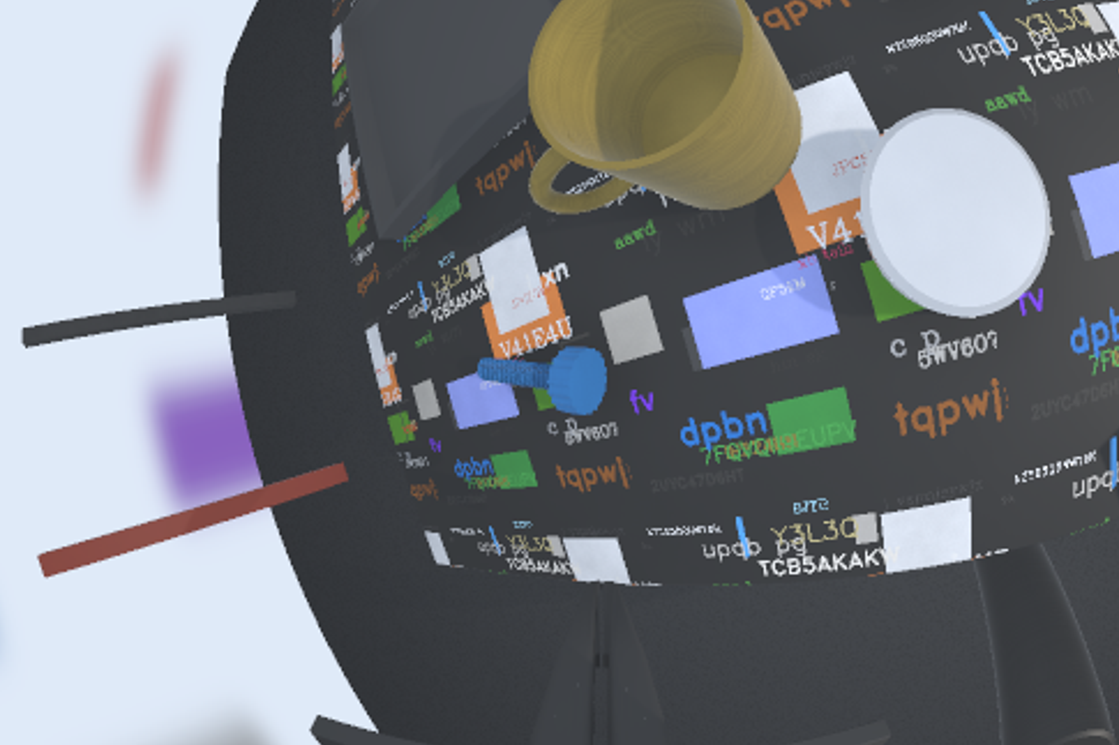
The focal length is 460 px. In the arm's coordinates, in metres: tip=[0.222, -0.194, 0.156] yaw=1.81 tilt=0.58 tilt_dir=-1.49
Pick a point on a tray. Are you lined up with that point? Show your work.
Tray: pixel (453, 38)
Where the gripper would land: (722, 467)
Offset right in the image ≈ -0.222 m
Offset up in the image ≈ 0.314 m
Image right, in the arm's axes = (cos(yaw), sin(yaw)) = (cos(1.81), sin(1.81)) = (-0.237, 0.972)
Image up, in the arm's axes = (-sin(yaw), cos(yaw)) = (-0.972, -0.237)
Move = offset right · image right + offset up · image up = -0.222 · (-0.237, 0.972) + 0.314 · (-0.972, -0.237) = (-0.253, -0.290) m
New position = tip + move = (0.222, -0.194) + (-0.253, -0.290) = (-0.031, -0.484) m
Length of the move = √((-0.253)² + (-0.290)²) = 0.385 m
Lined up (within 0.02 m)? 0.385 ≥ 0.02, so no
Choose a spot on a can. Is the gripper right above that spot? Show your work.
Can: pixel (954, 213)
Where the gripper would land: (722, 467)
Offset right in the image ≈ 0.104 m
Offset up in the image ≈ 0.132 m
Image right, in the arm's axes = (cos(yaw), sin(yaw)) = (cos(1.81), sin(1.81)) = (-0.237, 0.972)
Image up, in the arm's axes = (-sin(yaw), cos(yaw)) = (-0.972, -0.237)
Move = offset right · image right + offset up · image up = 0.104 · (-0.237, 0.972) + 0.132 · (-0.972, -0.237) = (-0.153, 0.070) m
New position = tip + move = (0.222, -0.194) + (-0.153, 0.070) = (0.069, -0.124) m
Length of the move = √((-0.153)² + 0.070²) = 0.168 m
Lined up (within 0.02 m)? 0.168 ≥ 0.02, so no
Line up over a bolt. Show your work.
Bolt: pixel (568, 377)
Where the gripper would land: (722, 467)
Offset right in the image ≈ -0.077 m
Offset up in the image ≈ 0.049 m
Image right, in the arm's axes = (cos(yaw), sin(yaw)) = (cos(1.81), sin(1.81)) = (-0.237, 0.972)
Image up, in the arm's axes = (-sin(yaw), cos(yaw)) = (-0.972, -0.237)
Move = offset right · image right + offset up · image up = -0.077 · (-0.237, 0.972) + 0.049 · (-0.972, -0.237) = (-0.029, -0.086) m
New position = tip + move = (0.222, -0.194) + (-0.029, -0.086) = (0.193, -0.280) m
Length of the move = √((-0.029)² + (-0.086)²) = 0.091 m
Lined up to begin with (within 0.02 m)? 0.091 ≥ 0.02, so no
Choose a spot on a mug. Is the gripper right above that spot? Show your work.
Mug: pixel (656, 86)
Where the gripper would land: (722, 467)
Offset right in the image ≈ -0.038 m
Offset up in the image ≈ 0.210 m
Image right, in the arm's axes = (cos(yaw), sin(yaw)) = (cos(1.81), sin(1.81)) = (-0.237, 0.972)
Image up, in the arm's axes = (-sin(yaw), cos(yaw)) = (-0.972, -0.237)
Move = offset right · image right + offset up · image up = -0.038 · (-0.237, 0.972) + 0.210 · (-0.972, -0.237) = (-0.195, -0.087) m
New position = tip + move = (0.222, -0.194) + (-0.195, -0.087) = (0.027, -0.281) m
Length of the move = √((-0.195)² + (-0.087)²) = 0.214 m
Lined up (within 0.02 m)? 0.214 ≥ 0.02, so no
